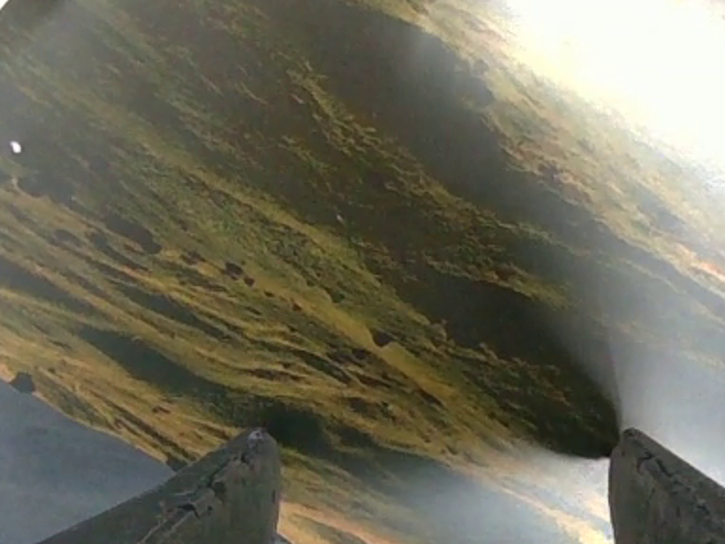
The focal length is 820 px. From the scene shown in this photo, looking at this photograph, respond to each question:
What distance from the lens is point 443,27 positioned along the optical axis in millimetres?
126

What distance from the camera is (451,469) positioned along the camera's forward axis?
0.489 feet

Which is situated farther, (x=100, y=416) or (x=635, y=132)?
(x=100, y=416)

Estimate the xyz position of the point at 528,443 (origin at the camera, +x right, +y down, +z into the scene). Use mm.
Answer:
(31, 32, 146)

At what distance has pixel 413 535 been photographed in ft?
0.51

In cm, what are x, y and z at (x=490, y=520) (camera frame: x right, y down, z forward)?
(2.5, 4.8, 15.2)

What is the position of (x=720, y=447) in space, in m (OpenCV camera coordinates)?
(0.068, 0.033, 0.145)

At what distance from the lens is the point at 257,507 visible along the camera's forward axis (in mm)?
131

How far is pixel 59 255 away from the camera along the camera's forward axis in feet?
0.46

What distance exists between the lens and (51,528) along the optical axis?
0.16 m

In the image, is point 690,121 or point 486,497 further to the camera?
point 486,497

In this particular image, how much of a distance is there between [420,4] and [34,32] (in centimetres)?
5.8

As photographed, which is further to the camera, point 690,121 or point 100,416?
point 100,416

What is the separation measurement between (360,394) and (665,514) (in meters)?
0.06

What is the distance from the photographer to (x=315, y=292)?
14.1 centimetres

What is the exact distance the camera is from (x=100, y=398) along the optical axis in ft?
0.49

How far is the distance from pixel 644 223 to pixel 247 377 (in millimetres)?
73

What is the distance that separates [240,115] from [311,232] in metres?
0.02

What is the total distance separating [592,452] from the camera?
0.480ft

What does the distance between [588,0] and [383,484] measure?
0.09 m
